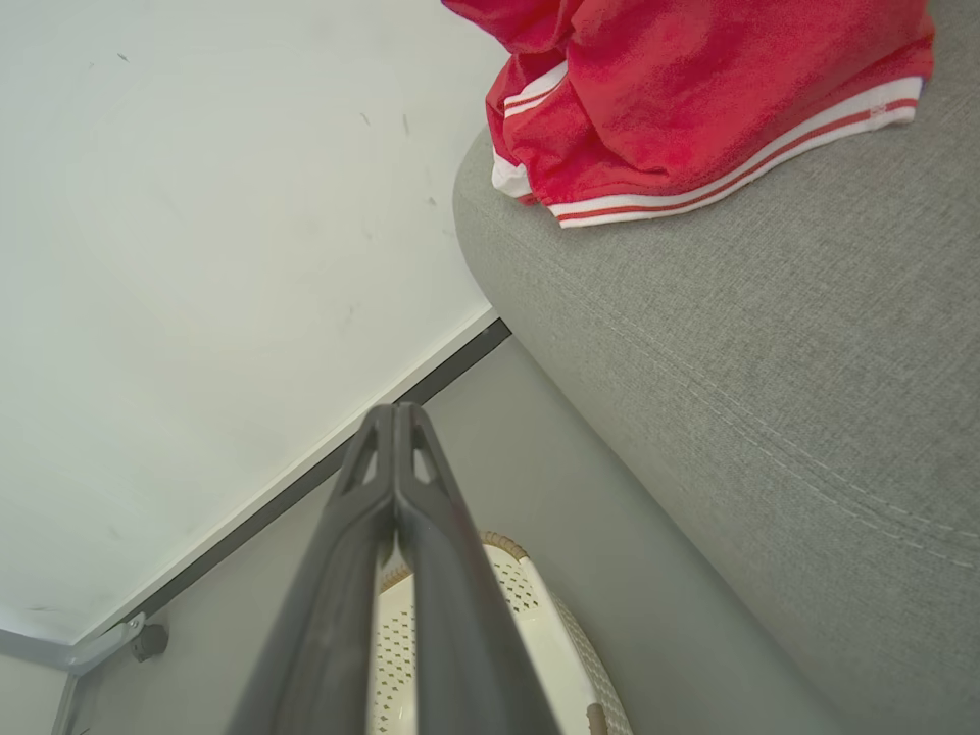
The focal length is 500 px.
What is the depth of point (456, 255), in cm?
69.6
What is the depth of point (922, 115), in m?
0.175
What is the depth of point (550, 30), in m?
0.257
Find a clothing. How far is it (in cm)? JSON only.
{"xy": [663, 95], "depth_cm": 21.5}
